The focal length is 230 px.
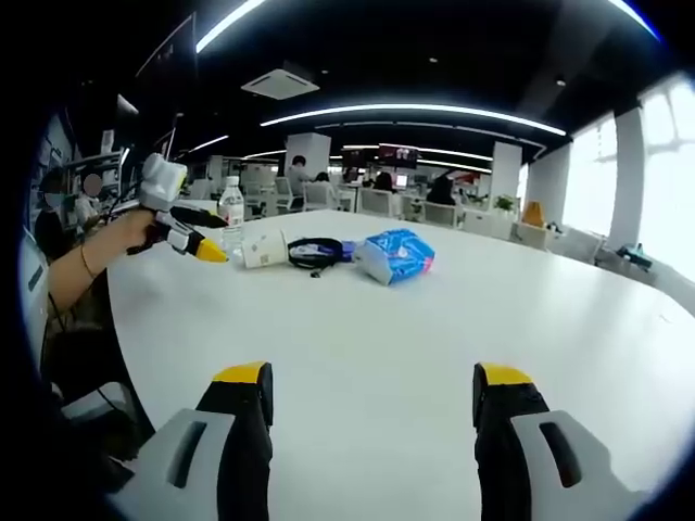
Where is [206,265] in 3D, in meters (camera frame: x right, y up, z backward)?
(-0.350, -0.005, -0.410)

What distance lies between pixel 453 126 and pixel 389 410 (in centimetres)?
554.4

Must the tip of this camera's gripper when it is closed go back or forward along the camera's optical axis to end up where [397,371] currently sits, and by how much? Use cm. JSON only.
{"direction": "forward", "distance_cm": 8.1}

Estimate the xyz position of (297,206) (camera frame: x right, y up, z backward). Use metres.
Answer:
(-1.268, 1.012, -3.896)

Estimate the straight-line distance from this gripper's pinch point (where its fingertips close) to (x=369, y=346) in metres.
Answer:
0.123

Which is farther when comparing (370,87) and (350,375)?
(370,87)

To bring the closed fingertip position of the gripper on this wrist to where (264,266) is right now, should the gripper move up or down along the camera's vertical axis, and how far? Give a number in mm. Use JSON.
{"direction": "up", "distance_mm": 49}

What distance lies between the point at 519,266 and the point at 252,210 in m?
5.014

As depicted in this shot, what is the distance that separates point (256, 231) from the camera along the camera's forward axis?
0.717m

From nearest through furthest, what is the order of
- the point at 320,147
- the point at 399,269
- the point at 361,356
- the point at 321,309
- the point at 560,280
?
the point at 361,356
the point at 321,309
the point at 399,269
the point at 560,280
the point at 320,147

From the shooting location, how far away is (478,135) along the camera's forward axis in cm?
447.1

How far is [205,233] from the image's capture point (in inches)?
25.85

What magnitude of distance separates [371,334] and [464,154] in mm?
5702

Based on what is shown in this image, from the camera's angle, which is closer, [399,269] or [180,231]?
[180,231]

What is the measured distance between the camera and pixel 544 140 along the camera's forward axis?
350.7 cm

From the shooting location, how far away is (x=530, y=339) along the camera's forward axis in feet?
0.834

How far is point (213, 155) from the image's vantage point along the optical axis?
440.8 cm

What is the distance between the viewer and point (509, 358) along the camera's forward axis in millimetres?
221

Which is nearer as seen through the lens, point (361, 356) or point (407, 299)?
point (361, 356)

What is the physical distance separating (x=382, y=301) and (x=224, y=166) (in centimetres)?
616.2

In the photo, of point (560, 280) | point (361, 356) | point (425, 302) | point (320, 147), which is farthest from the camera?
point (320, 147)

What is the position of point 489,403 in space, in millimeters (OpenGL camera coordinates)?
(48, -56, -69)

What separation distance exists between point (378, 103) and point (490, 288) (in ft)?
15.336

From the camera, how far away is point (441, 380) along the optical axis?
0.197 m

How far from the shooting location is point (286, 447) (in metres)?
0.117

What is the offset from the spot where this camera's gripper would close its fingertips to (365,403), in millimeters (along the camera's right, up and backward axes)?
(-13, -64, -42)

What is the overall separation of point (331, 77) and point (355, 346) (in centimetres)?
453.6
